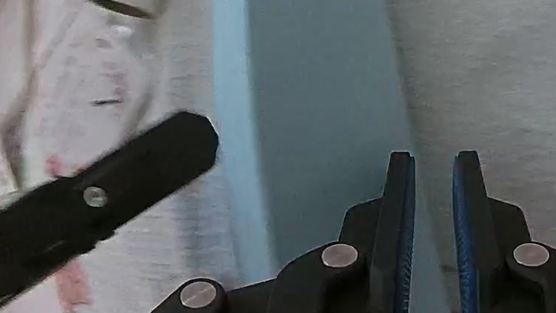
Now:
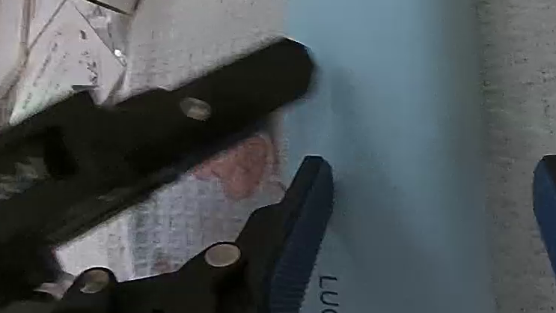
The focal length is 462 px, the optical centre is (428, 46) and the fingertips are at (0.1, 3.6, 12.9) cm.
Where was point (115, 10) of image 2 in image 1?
[138, 15]
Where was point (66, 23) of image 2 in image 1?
[82, 33]
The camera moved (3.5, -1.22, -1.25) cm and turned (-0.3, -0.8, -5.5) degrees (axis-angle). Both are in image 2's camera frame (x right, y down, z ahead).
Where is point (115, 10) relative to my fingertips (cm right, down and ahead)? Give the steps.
In image 1: (138, 15)
Lens distortion: too large to triangulate
Depth by eye ~ 22.4 cm
Right of the camera ~ -18.3 cm
Down from the camera ~ -2.1 cm
Offset = (right, down, depth) - fingertips = (-18.3, -2.1, 22.4) - (0.1, 3.6, 12.9) = (-18.4, -5.7, 9.5) cm
Would closing now pinch that exact spot? no
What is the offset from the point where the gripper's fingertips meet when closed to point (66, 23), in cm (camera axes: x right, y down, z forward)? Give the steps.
In image 1: (82, 33)
Lens distortion: too large to triangulate
Depth by eye ~ 21.1 cm
Right of the camera ~ -21.5 cm
Down from the camera ~ -1.3 cm
Offset = (right, down, depth) - fingertips = (-21.5, -1.3, 21.1) - (0.1, 3.6, 12.9) = (-21.6, -4.9, 8.2) cm
Would closing now pinch that exact spot? no
